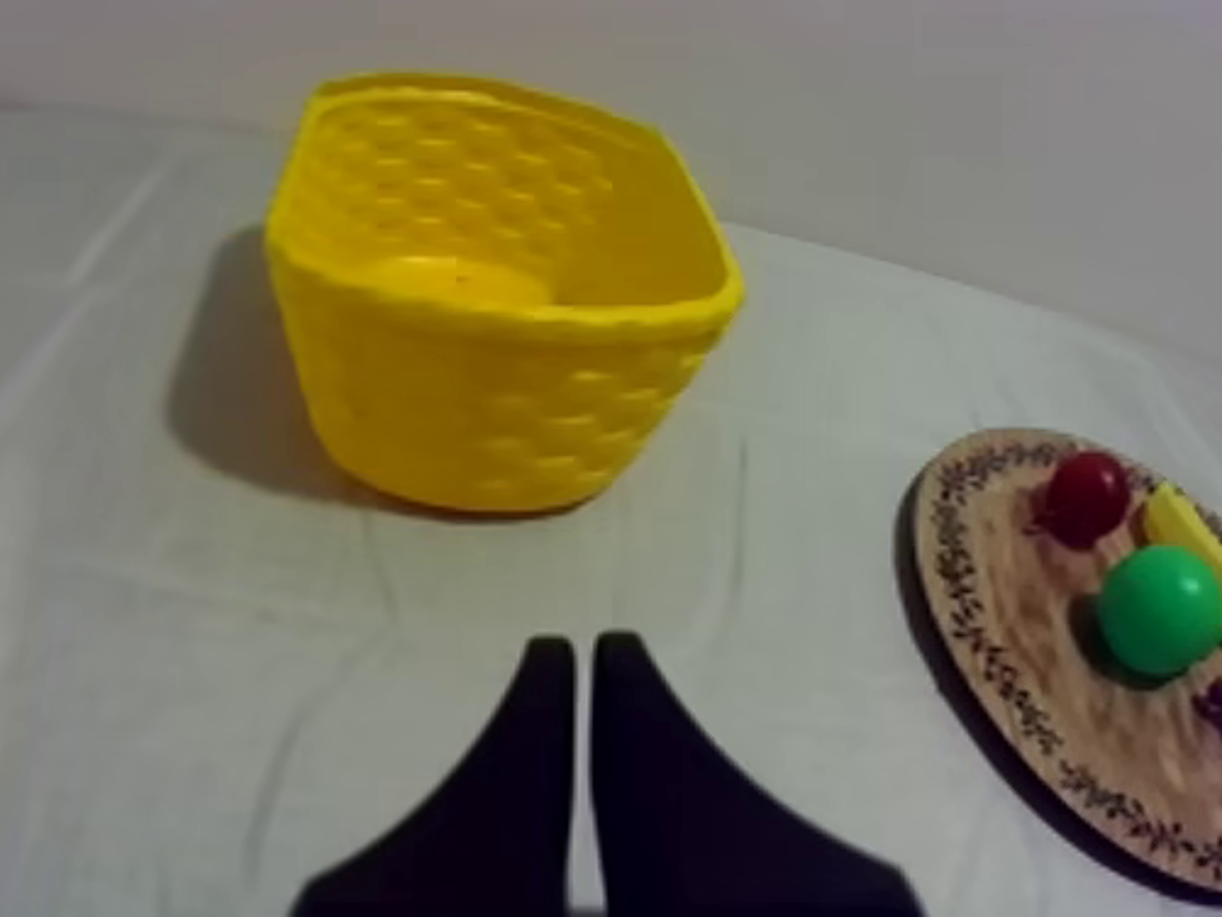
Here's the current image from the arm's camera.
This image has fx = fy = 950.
**If the small red fruit at (x=1081, y=501) gets towed away from the middle of the image, which side goes last, left or right?**
left

**Is the pixel column number of the round wooden board at (x=1111, y=737) higher than that of the image's centre column?**
yes

**Is the arm less likely to bump nearby things while moving the small red fruit at (x=1081, y=501) than while moving the basket at (x=491, y=232)?**
yes

**If an opening were sized for the basket at (x=491, y=232) but the small red fruit at (x=1081, y=501) needed to pass through, would it be too wide or too narrow?**
too wide

**If the robot turned its wrist camera as little as possible so that the small red fruit at (x=1081, y=501) just slipped out of view, would it turn left or right?**
left

